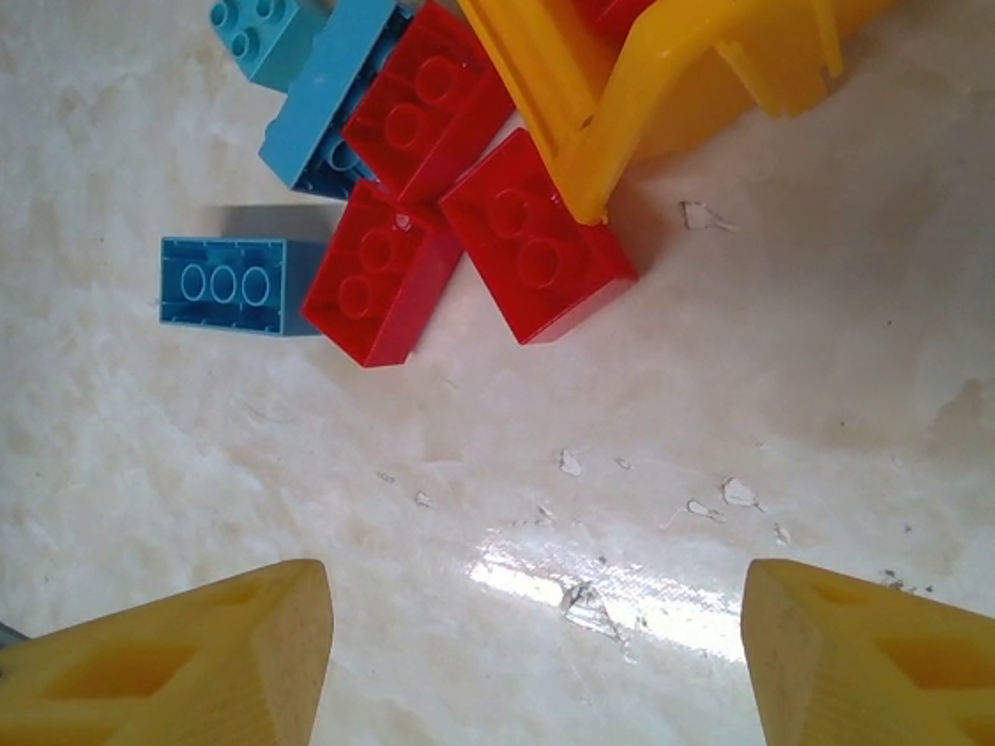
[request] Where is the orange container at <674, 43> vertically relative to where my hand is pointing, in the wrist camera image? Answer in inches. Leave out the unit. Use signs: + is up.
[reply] 2.6
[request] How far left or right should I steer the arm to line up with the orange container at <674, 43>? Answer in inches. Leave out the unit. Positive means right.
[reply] 0.8
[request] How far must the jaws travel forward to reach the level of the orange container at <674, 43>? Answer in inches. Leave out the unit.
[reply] 1.8
